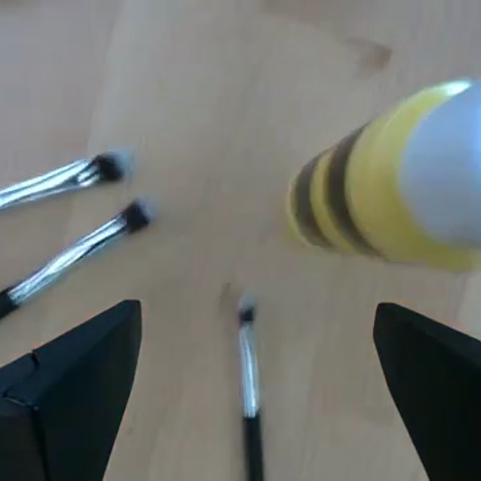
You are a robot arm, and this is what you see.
How much do the fingers need to go left or right to get in line with the yellow bottle located at (413, 201)?
right: 2.3 cm
vertical offset of the yellow bottle located at (413, 201) from the tool axis in the gripper's own frame?
up: 3.7 cm
